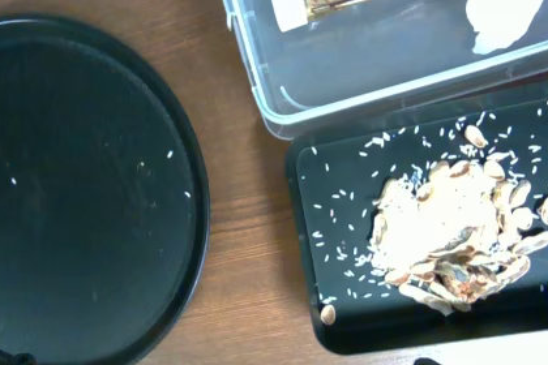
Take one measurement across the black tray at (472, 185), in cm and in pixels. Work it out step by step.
Physical size ≈ 19.6 cm
Opposite edges: (462, 100), (492, 335)
Size in pixels = √((492 − 462)² + (335 − 100)²) = 237 px
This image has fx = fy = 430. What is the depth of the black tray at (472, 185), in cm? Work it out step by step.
Distance = focal length × physical size ÷ size in pixels = 430 × 19.6 ÷ 237 = 35.6 cm
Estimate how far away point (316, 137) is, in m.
0.370
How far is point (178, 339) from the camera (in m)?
0.413
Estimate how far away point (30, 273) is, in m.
0.430
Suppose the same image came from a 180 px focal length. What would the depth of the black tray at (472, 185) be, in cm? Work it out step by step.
Distance = focal length × physical size ÷ size in pixels = 180 × 19.6 ÷ 237 = 14.9 cm
